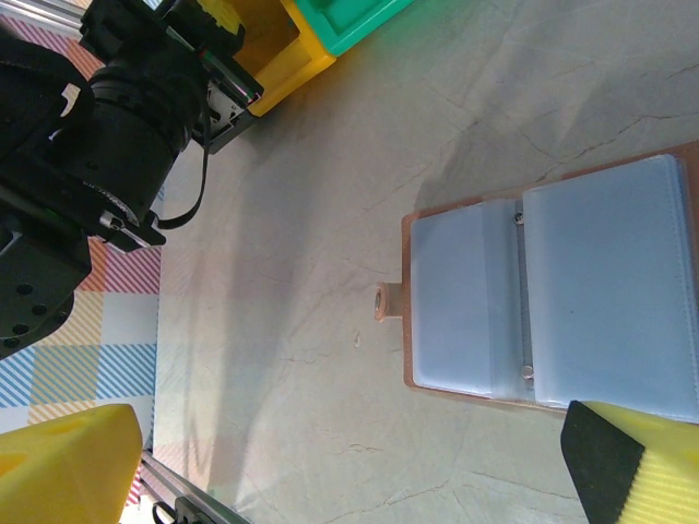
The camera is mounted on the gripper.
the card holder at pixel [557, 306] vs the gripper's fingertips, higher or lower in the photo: Higher
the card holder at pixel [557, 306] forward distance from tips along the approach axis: 0.087m
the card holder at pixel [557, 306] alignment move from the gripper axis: Right 0.089m; down 0.024m
